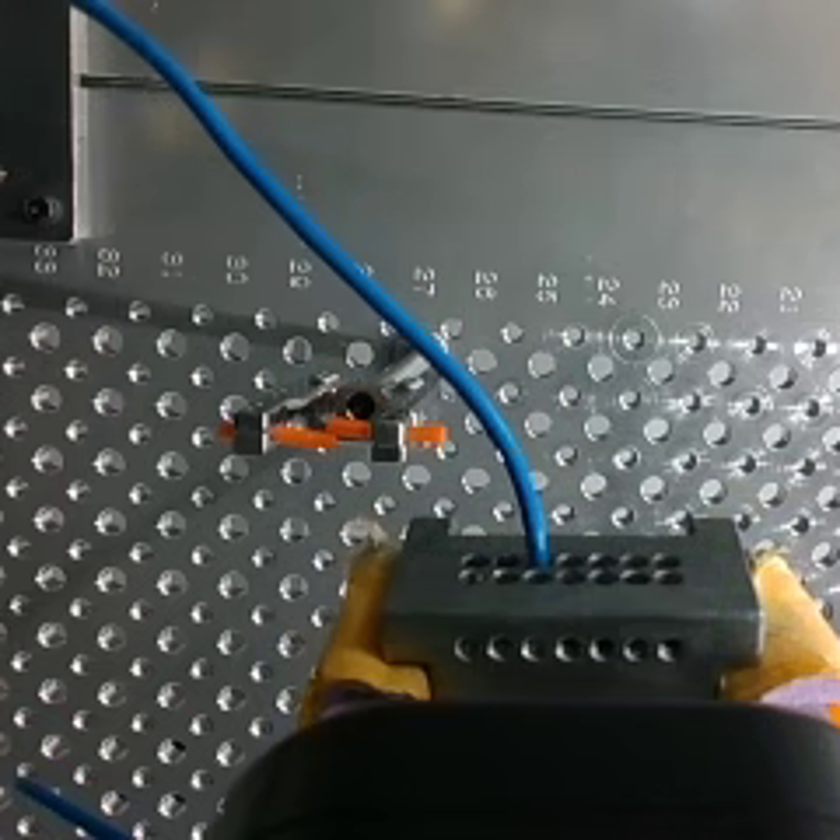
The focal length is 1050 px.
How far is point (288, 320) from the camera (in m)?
0.34
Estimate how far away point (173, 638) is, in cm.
36.0
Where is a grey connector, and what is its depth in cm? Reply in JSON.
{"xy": [572, 596], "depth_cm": 11.8}
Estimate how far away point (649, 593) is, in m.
0.12
